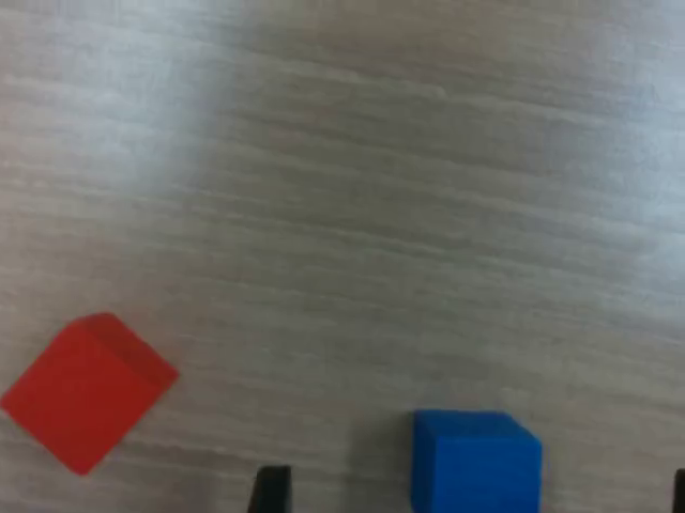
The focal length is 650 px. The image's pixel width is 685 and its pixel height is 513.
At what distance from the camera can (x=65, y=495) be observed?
173mm

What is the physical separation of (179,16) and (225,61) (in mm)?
16

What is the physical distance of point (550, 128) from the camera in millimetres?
177

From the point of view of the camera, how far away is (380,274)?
175mm

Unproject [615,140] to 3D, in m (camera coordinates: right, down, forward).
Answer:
(0.074, -0.032, 0.177)

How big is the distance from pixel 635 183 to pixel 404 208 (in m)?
0.063

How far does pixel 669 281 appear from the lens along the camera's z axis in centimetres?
17.9

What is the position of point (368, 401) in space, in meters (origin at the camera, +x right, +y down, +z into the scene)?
(0.007, 0.038, 0.176)

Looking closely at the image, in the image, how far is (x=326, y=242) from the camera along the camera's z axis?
0.174 m

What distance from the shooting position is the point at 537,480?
0.151 m

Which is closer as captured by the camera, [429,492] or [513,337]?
[429,492]

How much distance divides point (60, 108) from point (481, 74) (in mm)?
110

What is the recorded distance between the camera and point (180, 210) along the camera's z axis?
0.565ft

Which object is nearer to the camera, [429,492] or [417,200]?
[429,492]

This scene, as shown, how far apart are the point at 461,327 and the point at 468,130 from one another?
53 mm

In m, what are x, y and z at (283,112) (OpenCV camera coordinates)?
(-0.015, -0.039, 0.173)

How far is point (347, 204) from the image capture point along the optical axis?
17.4 cm

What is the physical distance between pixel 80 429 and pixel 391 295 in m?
0.082

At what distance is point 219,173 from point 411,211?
52mm

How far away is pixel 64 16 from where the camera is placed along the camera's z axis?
0.170m
